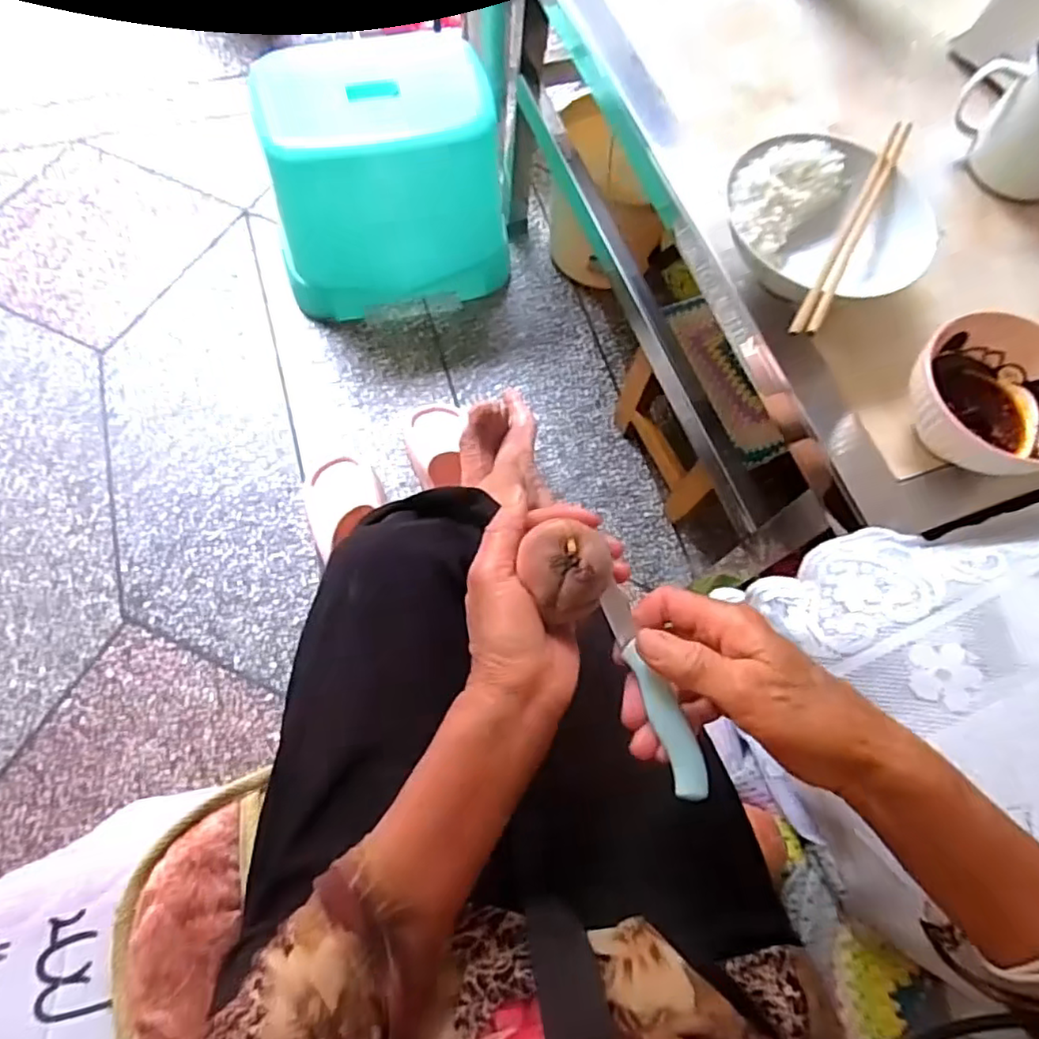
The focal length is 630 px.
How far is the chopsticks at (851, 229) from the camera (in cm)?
44.1
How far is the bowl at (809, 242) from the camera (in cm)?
48.5
